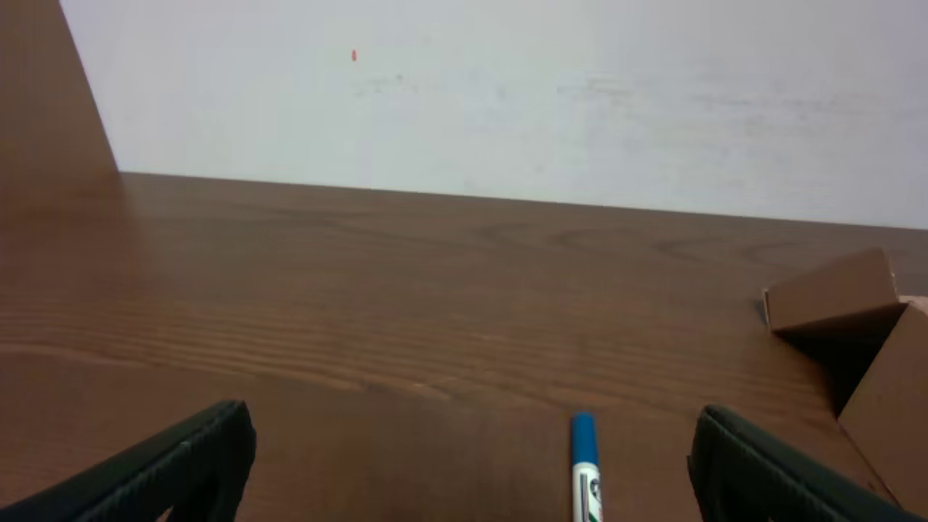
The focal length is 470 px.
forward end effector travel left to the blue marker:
99 mm.
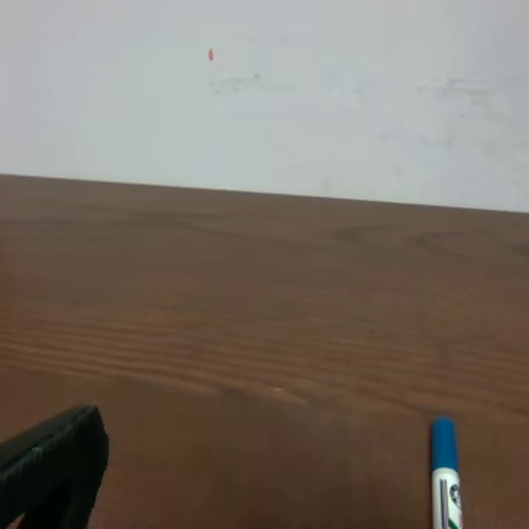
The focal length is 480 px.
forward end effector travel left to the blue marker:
110 mm.
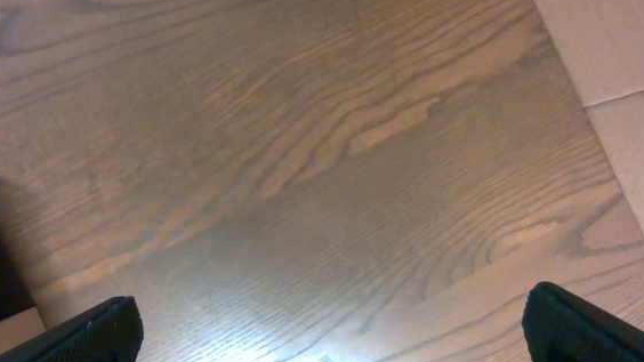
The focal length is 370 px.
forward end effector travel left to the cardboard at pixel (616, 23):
332 mm.
